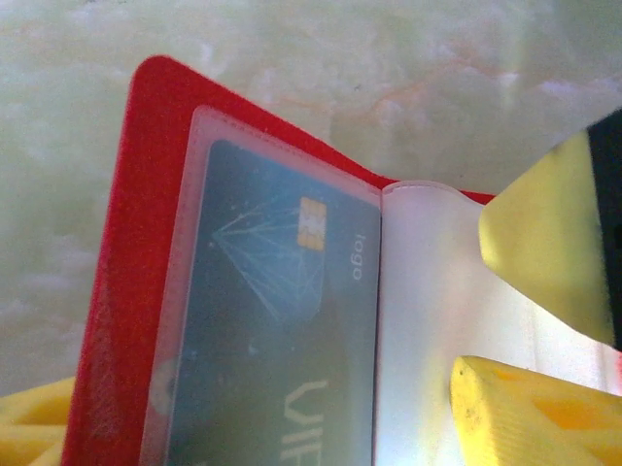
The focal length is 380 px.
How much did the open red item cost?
Can't tell from the photo.
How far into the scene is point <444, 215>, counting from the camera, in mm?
Relative to the camera, point <444, 215> sits at a depth of 103 mm.
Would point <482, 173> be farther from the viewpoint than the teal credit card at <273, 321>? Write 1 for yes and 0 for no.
1
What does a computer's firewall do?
It filters network traffic to block unwanted or harmful connections.
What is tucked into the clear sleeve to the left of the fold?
It is a blue-grey plastic card with a chip on it.
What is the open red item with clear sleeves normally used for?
It is normally used for carrying and protecting cards.
